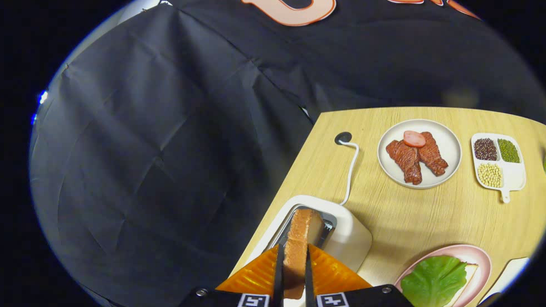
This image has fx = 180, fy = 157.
> Is the table at (412,215) farther from the camera than the toaster at (347,234)? Return a boolean.
true
> which one is more distant the spot at pixel (390,172) or the slice at (300,243)
spot at pixel (390,172)
> Which of the two, the spot at pixel (326,217) or the spot at pixel (251,101), is further from the camera?
spot at pixel (251,101)
> Relative to the camera, is the spot at pixel (291,155) farther off than the spot at pixel (398,146)? Return a boolean.
true
> The spot at pixel (303,268) or the spot at pixel (189,165), which one's closer?
spot at pixel (303,268)
